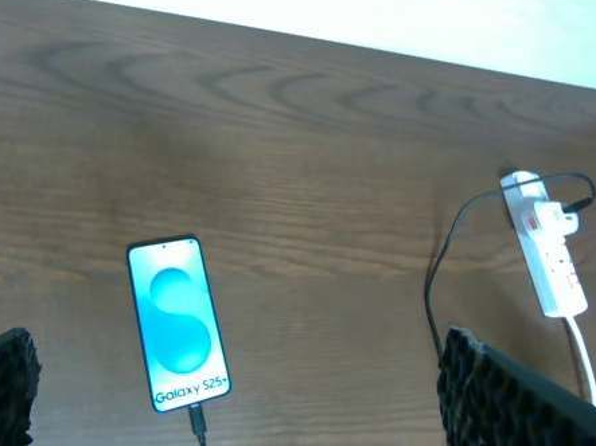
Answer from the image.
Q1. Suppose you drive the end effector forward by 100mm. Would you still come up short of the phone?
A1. yes

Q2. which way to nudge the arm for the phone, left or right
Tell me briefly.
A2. Left, that's it.

